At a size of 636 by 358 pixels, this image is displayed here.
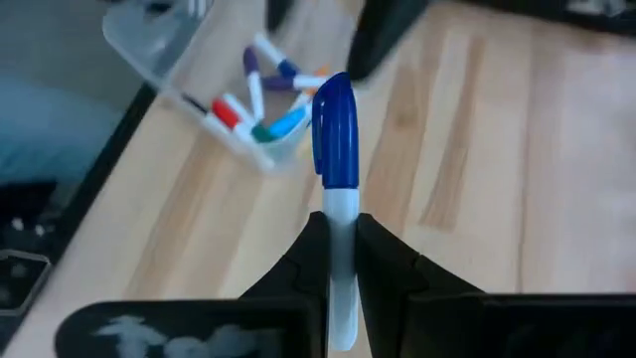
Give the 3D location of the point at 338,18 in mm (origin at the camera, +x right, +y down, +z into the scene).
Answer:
(26, -186, 378)

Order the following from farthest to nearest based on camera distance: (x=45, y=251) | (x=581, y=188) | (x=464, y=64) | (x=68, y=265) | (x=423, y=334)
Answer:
1. (x=464, y=64)
2. (x=581, y=188)
3. (x=68, y=265)
4. (x=45, y=251)
5. (x=423, y=334)

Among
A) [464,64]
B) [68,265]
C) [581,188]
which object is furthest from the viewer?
[464,64]

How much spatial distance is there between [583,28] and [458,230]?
298 mm

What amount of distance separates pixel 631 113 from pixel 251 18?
41.7 cm

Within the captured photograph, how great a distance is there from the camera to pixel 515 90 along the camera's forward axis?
13.31 inches

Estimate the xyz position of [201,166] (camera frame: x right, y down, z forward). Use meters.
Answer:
(-0.109, -0.010, 0.307)

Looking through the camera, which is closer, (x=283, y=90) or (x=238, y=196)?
(x=238, y=196)

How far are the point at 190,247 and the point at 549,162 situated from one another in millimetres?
340

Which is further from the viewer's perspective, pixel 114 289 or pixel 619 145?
pixel 619 145

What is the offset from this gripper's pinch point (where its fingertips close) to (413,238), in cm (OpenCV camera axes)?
(7.4, 3.4, 17.2)

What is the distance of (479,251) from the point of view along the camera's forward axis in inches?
10.86

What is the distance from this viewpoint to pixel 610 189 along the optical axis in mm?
296

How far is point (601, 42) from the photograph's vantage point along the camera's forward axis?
1.189 ft

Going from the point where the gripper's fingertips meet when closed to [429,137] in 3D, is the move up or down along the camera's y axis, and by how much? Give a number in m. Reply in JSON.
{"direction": "up", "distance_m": 0.057}

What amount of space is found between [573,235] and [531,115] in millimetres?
122

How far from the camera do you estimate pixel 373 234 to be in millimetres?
88

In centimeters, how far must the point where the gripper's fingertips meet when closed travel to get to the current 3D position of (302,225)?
17.9

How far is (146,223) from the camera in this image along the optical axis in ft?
0.94

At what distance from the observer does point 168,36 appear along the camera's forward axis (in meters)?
0.32

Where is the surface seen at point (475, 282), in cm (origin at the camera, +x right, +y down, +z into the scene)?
(13.2, 8.7, 26.6)

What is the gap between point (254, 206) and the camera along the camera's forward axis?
11.49 inches

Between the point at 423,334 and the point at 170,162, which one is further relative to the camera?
the point at 170,162

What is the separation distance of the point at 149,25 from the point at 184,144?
0.11 m

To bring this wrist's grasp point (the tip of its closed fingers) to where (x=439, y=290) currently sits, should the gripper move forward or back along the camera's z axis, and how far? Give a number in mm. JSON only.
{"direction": "back", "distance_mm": 50}

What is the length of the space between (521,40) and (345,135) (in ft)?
1.24

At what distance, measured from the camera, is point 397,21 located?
0.335 feet
